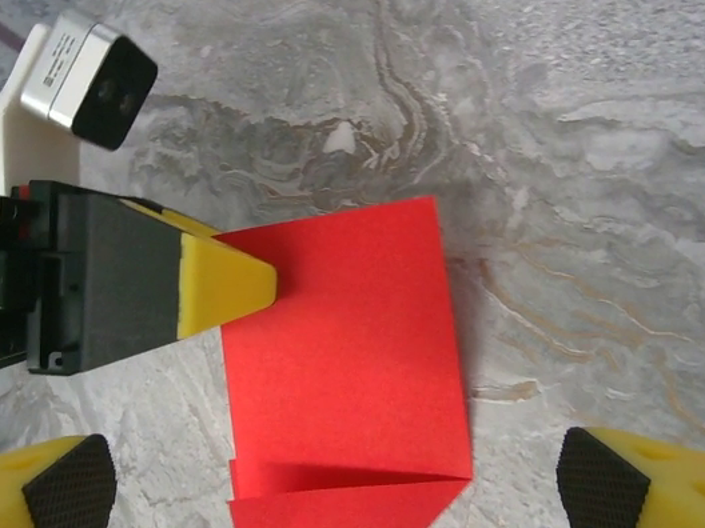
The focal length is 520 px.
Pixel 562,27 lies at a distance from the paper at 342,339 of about 5.9 in.
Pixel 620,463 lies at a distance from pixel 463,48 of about 7.9 in.
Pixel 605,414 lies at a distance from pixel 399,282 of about 3.0 in.
